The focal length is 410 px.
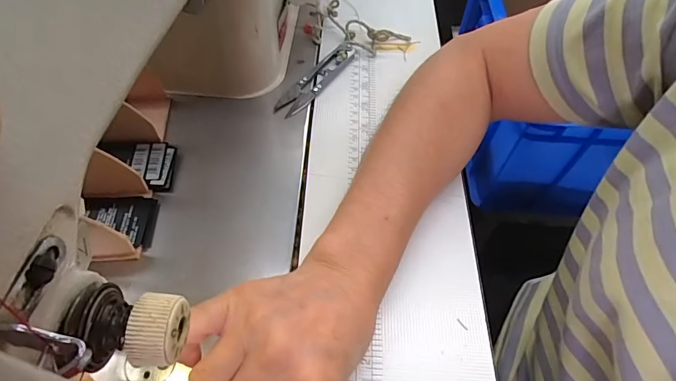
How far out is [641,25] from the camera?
0.22 m

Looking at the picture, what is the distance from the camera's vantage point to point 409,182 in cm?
25.1

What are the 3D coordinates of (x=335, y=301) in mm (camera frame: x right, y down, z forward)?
(-1, 55, 202)

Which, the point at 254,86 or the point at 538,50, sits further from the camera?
the point at 254,86

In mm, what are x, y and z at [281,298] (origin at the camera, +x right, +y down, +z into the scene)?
(-26, 51, 193)

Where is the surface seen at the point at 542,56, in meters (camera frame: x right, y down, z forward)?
(0.131, -0.086, 0.261)

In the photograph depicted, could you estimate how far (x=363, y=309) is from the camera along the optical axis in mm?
209

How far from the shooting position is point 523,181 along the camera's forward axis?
54.0cm

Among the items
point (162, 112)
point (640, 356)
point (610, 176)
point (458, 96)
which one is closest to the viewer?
point (640, 356)

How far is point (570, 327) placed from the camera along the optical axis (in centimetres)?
24.6

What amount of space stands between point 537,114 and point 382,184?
0.14 meters

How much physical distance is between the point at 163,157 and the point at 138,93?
0.233ft

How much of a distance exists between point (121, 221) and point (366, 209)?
0.16 metres

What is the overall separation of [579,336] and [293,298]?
17.5cm

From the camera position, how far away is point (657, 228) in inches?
7.88

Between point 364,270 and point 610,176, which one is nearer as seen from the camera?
point 364,270

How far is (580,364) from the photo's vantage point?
0.807 feet

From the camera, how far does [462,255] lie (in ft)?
0.92

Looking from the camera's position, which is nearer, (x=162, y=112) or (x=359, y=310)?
(x=359, y=310)

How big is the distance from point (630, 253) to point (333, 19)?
317 millimetres

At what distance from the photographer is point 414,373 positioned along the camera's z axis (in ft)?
0.76

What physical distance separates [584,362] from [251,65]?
318mm

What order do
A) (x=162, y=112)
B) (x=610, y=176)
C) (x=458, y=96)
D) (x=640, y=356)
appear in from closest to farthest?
(x=640, y=356), (x=610, y=176), (x=458, y=96), (x=162, y=112)
